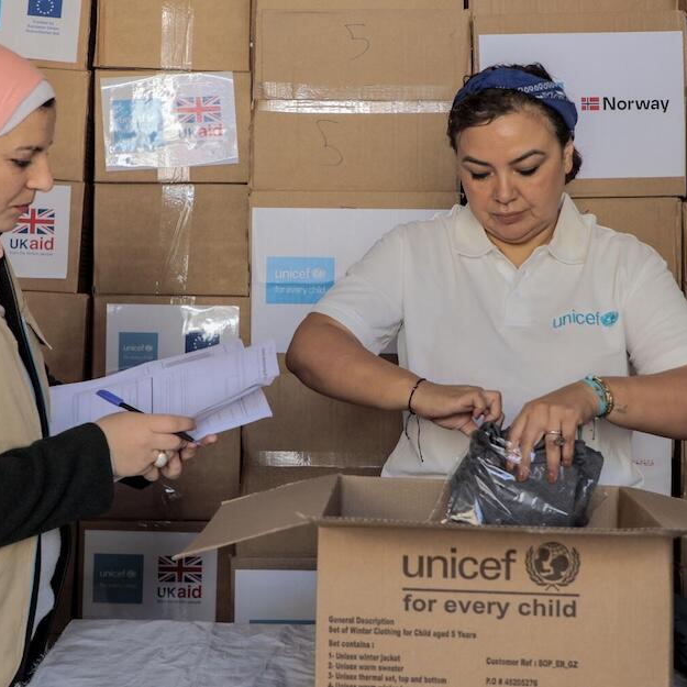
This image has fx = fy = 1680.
**I want to know how far the printed form at (180, 389) is from the camera. Reply in plain English.**
The printed form at (180, 389) lies at roughly 2.11 metres from the camera.

**Give an estimate of the overall length of the printed form at (180, 389). Reply in plain English.**
From one end to the other, the printed form at (180, 389) is roughly 0.29 metres.

**Can you estimate how long the blue pen is? Reply in plain English.**
From one end to the other, the blue pen is roughly 0.14 metres.

**which is deeper the packing tape at (353, 92) or the blue pen
Reply in plain English.**
For the packing tape at (353, 92) versus the blue pen, the deeper object is the packing tape.

